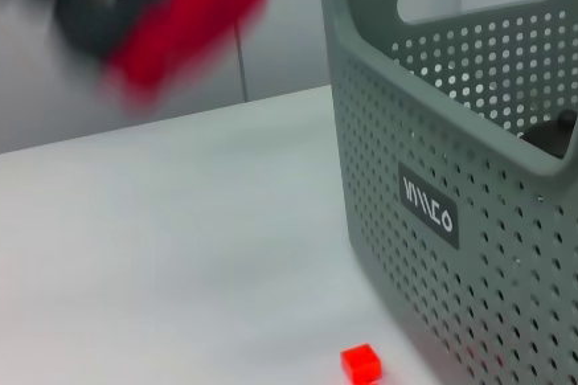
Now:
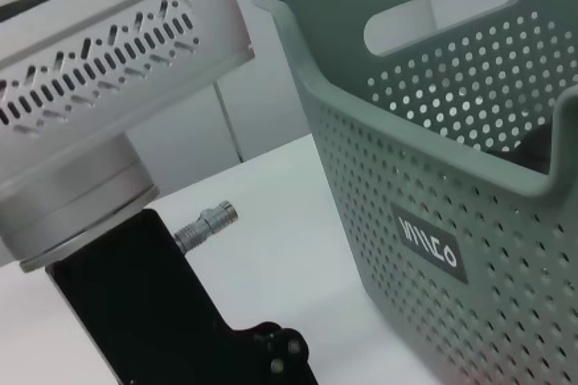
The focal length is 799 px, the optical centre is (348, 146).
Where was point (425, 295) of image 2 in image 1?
[412, 254]
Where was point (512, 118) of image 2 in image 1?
[520, 109]
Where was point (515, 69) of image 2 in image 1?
[533, 63]
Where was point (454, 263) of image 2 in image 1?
[449, 228]
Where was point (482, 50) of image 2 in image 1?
[505, 38]
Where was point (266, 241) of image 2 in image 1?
[261, 180]
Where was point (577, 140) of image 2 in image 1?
out of view
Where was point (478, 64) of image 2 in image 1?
[499, 50]
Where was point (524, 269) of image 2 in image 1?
[517, 243]
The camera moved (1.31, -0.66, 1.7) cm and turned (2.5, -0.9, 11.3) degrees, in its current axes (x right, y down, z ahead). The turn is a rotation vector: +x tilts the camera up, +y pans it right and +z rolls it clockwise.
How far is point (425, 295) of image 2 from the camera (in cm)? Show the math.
In image 1: (412, 254)
Lens distortion: small
With the camera's turn undone = (412, 254) rotated by (-2.5, 0.9, -11.3) degrees = (449, 274)
Disparity in x = 449 − 425 = 24 px
Pixels from centre = 449 − 348 = 101 px
Depth = (focal length × move right − pixels from centre × move ahead) / disparity = (799 × 1.31 − 101 × 1.7) / 24 = (1046.69 − 171.7) / 24 = 874.99 / 24 = 36.5 cm
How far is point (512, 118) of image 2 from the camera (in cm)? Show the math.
In image 1: (520, 109)
Lens distortion: small
With the camera's turn undone = (520, 109) rotated by (-2.5, 0.9, -11.3) degrees = (526, 109)
Disparity in x = 526 − 512 = 14 px
Pixels from centre = 526 − 348 = 178 px
Depth = (focal length × move right − pixels from centre × move ahead) / disparity = (799 × 1.31 − 178 × 1.7) / 14 = (1046.69 − 302.6) / 14 = 744.09 / 14 = 53.1 cm
